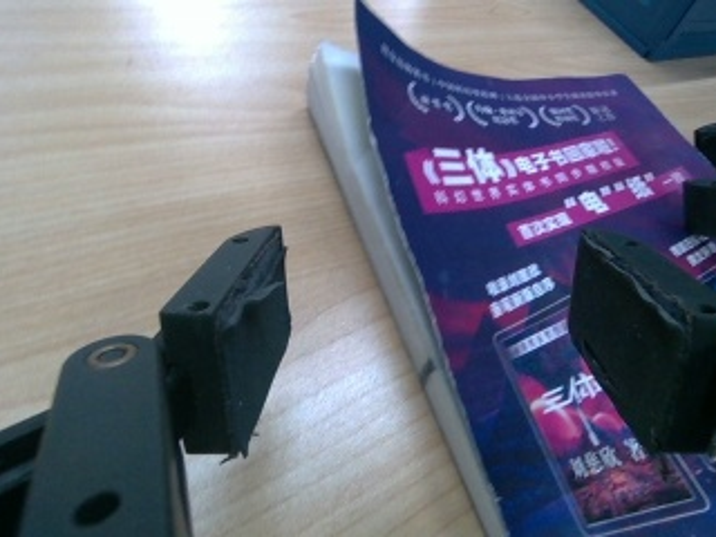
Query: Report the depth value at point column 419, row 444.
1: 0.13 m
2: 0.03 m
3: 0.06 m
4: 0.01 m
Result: 1
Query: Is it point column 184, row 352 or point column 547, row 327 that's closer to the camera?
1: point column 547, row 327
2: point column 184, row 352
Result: 2
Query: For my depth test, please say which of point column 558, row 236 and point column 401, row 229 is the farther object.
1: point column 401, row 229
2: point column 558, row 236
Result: 2
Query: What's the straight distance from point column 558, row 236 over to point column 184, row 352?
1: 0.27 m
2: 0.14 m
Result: 2
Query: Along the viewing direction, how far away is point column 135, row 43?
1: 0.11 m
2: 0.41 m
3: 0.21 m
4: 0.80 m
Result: 3
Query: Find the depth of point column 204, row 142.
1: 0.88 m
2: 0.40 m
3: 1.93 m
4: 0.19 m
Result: 4
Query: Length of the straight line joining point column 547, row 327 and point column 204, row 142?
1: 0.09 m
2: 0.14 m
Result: 2
